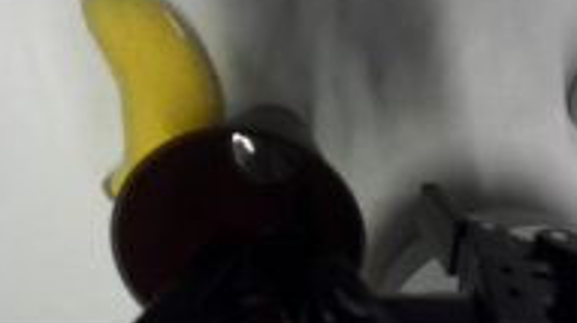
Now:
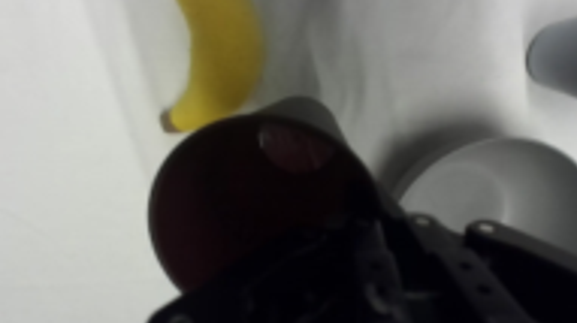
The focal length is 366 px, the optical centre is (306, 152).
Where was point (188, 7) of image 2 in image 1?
[112, 60]
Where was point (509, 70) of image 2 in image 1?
[543, 115]
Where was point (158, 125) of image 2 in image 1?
[102, 193]
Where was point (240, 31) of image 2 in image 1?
[178, 89]
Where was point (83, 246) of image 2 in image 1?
[34, 321]
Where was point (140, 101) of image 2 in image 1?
[80, 163]
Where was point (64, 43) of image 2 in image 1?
out of view
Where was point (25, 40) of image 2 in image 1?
out of view
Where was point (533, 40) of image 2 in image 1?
out of view
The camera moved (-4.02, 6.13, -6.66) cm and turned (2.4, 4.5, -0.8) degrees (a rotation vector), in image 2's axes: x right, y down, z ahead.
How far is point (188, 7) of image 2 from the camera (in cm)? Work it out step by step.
In image 1: (112, 60)
Lens distortion: small
With the camera's turn undone = (112, 60) rotated by (-2.4, -4.5, 0.8) degrees = (77, 69)
Shift in x = 77 − 188 = -111 px
Pixels from centre = 77 − 306 = -229 px
Depth = (focal length × move right − pixels from centre × move ahead) ÷ shift = (366 × (-4.02) − (-229) × (-6.66)) ÷ (-111) = (-1471.32 − 1525.14) ÷ (-111) = -2996.46 ÷ (-111) = 27.0 cm
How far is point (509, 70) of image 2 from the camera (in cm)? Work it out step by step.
In image 1: (543, 115)
Lens distortion: small
With the camera's turn undone = (543, 115) rotated by (-2.4, -4.5, 0.8) degrees = (504, 135)
Shift in y = 135 − 70 = 65 px
Pixels from centre = 135 − 152 = -17 px
Depth = (focal length × move down − pixels from centre × move ahead) ÷ shift = (366 × 6.13 − (-17) × (-6.66)) ÷ 65 = (2243.58 − 113.22) ÷ 65 = 2130.36 ÷ 65 = 32.8 cm
